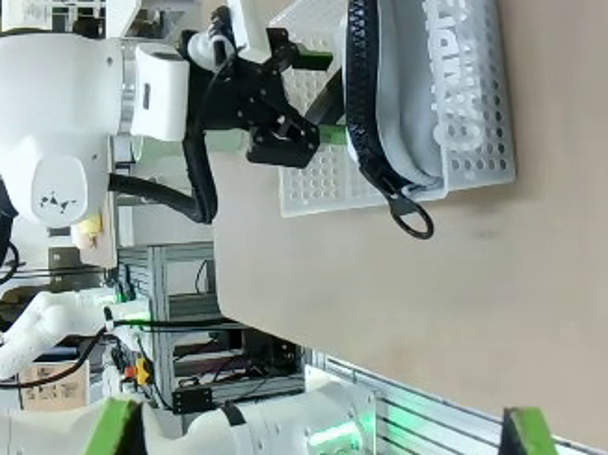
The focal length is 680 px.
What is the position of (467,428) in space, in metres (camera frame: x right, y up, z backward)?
(0.170, -0.207, -0.668)

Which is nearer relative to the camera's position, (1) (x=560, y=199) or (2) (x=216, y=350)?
(1) (x=560, y=199)

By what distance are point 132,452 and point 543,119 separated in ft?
1.479

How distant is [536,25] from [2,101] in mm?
423

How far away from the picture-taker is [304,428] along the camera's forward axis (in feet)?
2.880

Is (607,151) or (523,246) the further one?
(523,246)

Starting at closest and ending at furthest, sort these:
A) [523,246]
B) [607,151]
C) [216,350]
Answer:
1. [607,151]
2. [523,246]
3. [216,350]

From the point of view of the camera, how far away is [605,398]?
47.1 centimetres

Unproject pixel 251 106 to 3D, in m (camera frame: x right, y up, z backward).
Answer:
(-0.042, 0.098, -0.542)

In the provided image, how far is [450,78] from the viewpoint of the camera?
17.76 inches

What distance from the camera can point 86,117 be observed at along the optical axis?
0.521m

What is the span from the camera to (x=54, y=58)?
0.507 meters

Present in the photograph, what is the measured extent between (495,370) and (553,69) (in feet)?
0.934

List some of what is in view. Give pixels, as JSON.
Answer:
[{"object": "basket", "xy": [317, 186]}]

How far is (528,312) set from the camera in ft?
1.825

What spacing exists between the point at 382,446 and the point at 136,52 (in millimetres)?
611

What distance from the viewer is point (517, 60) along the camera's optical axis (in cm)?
51.1

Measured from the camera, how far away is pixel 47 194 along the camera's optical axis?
511mm
